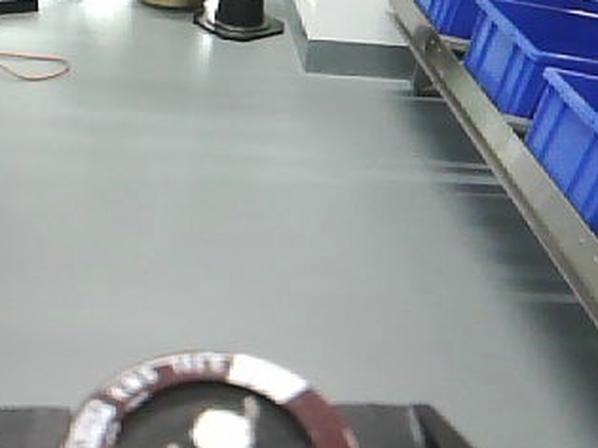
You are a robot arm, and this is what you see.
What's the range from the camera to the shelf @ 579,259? Roughly 164.3 cm.
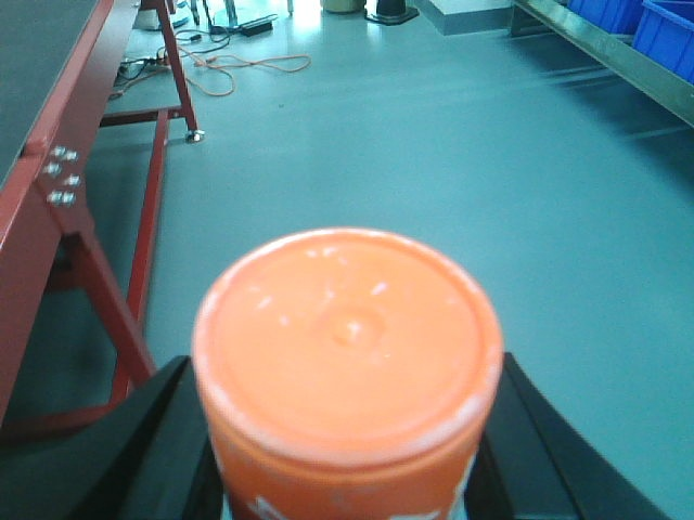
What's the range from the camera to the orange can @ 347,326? Roughly 9.2 cm.
